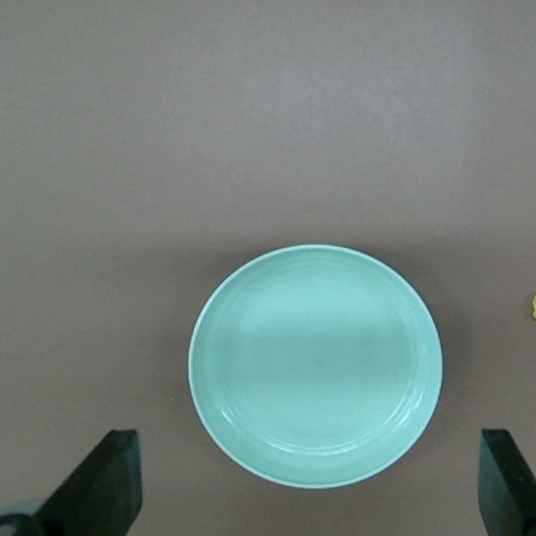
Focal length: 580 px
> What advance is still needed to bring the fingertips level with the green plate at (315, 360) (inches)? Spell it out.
Twelve inches
